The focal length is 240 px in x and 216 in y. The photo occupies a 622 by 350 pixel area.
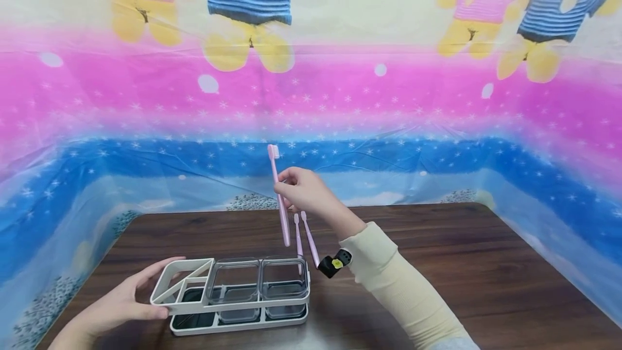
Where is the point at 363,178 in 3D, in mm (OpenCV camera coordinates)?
(132, 7, 669)

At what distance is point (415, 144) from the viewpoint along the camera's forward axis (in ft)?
2.102

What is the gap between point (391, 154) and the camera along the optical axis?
0.650 meters

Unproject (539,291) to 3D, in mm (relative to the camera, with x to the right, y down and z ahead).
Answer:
(456, 259, 495)

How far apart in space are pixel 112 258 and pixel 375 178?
2.099 ft

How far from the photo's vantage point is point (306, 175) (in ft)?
1.186

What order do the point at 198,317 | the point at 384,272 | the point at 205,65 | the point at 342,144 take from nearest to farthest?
the point at 384,272 → the point at 198,317 → the point at 205,65 → the point at 342,144

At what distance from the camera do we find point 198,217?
2.081ft

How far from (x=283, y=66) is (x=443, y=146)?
0.455 metres

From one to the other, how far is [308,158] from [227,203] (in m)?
0.256

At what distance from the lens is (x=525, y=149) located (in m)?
0.612

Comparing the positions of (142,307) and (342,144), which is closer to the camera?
(142,307)

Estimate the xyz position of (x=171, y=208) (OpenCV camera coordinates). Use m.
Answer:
(-0.378, 0.093, 0.639)

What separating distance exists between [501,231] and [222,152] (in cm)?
76.8

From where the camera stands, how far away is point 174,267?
39.1 centimetres

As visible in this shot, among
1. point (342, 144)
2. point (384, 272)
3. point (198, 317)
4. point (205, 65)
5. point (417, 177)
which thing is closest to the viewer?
point (384, 272)

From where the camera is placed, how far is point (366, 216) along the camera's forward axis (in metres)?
0.661

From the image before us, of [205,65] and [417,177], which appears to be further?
[417,177]

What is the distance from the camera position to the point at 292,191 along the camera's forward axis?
349 mm

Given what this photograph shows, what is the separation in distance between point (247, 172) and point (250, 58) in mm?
281

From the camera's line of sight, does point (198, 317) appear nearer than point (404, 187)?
Yes

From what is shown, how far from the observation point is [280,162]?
600 millimetres

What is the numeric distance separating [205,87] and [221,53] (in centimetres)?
7.9
